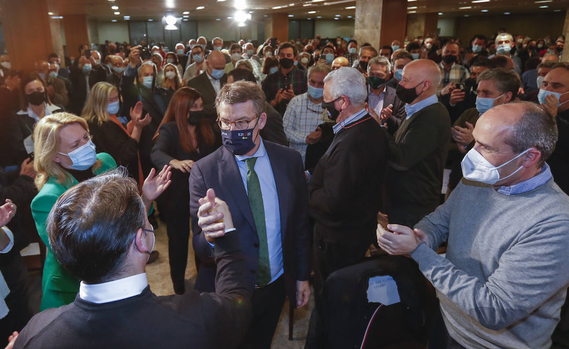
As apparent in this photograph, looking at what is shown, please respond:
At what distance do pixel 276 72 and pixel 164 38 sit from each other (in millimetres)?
26336

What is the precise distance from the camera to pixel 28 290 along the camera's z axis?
97.3 inches

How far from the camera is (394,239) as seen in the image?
5.67ft

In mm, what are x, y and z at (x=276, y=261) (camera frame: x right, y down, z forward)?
(-48, 482, 2161)

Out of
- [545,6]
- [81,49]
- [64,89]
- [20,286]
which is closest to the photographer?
[20,286]

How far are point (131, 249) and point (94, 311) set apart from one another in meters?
0.19

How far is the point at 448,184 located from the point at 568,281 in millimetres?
2424

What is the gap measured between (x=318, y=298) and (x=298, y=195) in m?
0.64

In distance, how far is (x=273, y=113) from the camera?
3.61m

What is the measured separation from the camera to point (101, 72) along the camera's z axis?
288 inches

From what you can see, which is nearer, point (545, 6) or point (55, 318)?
point (55, 318)

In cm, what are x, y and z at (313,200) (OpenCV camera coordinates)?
(20, 18, 271)

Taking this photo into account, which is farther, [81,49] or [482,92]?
[81,49]

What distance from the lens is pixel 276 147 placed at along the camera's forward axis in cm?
223

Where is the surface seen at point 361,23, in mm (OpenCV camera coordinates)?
(2545, -5055, 13059)

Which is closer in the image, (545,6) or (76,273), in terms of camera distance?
(76,273)

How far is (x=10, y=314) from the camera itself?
2.22 m

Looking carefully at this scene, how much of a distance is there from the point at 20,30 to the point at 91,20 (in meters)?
15.9

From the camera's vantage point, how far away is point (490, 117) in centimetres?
176

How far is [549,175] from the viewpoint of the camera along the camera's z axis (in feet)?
5.46

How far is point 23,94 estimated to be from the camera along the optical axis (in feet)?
14.1

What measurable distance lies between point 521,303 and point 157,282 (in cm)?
314

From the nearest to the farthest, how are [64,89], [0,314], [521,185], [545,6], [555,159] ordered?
[521,185] → [0,314] → [555,159] → [64,89] → [545,6]
